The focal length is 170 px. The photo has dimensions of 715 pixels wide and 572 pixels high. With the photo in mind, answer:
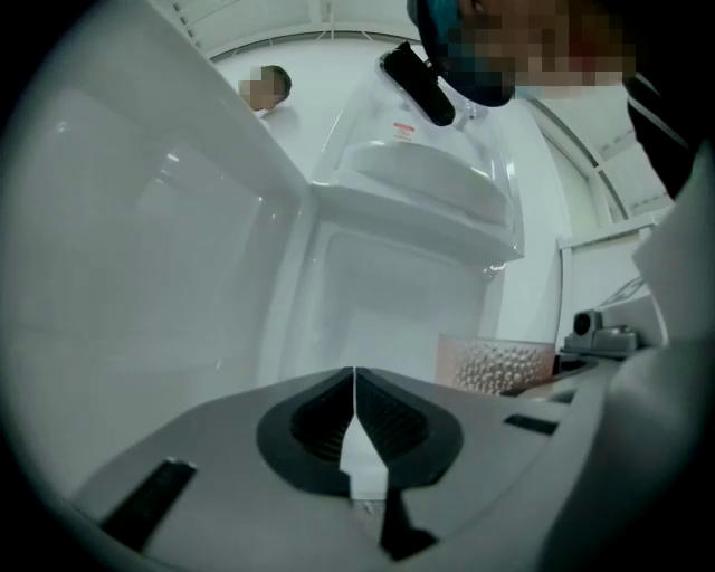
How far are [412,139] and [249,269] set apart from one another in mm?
291

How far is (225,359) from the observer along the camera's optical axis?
0.136 meters

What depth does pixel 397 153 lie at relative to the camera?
0.141 metres

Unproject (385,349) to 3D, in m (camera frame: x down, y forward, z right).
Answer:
(0.104, 0.265, 0.048)

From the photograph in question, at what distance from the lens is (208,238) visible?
0.348ft

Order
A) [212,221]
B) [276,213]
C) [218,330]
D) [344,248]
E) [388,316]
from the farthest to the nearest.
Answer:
[388,316]
[344,248]
[276,213]
[218,330]
[212,221]

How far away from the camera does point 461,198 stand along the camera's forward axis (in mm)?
154

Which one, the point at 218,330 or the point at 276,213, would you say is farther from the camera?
the point at 276,213

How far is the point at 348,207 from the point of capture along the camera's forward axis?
0.185m

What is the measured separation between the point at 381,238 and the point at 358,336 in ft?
0.514

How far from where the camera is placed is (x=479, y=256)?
7.99 inches

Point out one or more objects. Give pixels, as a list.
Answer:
- cup (494, 364)

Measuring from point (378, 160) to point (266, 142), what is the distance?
0.107m

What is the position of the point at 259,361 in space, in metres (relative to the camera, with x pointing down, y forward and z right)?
(0.075, 0.145, -0.096)

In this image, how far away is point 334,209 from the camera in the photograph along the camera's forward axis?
0.630 feet

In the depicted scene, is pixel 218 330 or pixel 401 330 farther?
pixel 401 330

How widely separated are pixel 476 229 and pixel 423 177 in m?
0.083

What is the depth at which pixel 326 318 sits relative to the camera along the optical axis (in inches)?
10.06
